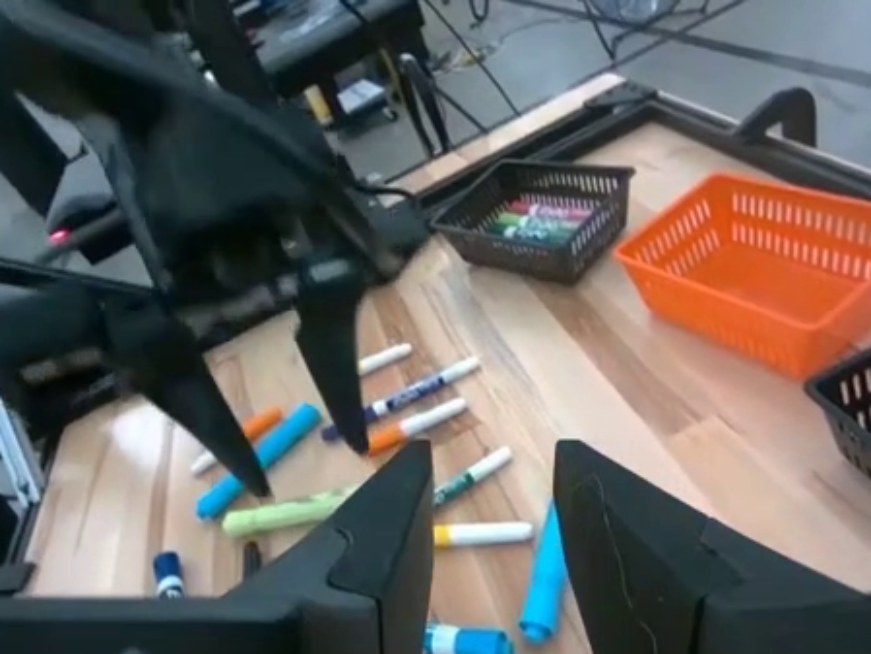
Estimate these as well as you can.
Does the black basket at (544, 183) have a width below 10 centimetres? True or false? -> false
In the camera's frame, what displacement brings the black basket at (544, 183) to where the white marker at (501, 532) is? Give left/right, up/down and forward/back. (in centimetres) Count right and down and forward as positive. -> [-6.5, 26.6, -22.7]
